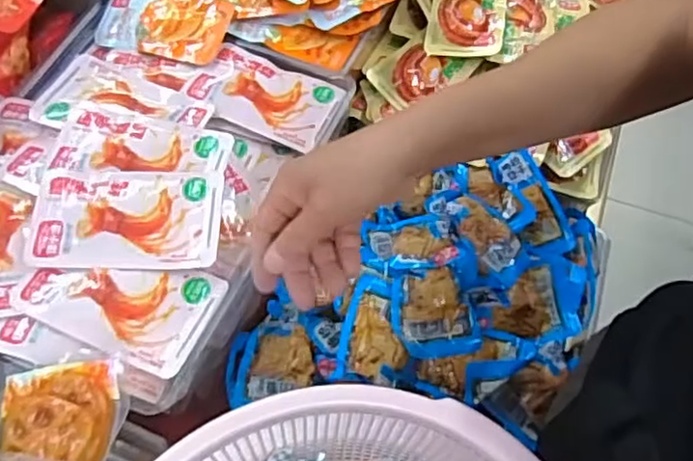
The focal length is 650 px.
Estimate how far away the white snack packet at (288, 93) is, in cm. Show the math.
Edge pixels: (211, 69), (343, 118)
Physical span ≈ 12.1 cm
Span in the image = √((343 − 211)² + (118 − 69)²) = 141 px
Distance from the camera = focal length × physical span / span in the image = 650 × 12.1 / 141 = 55.8 cm
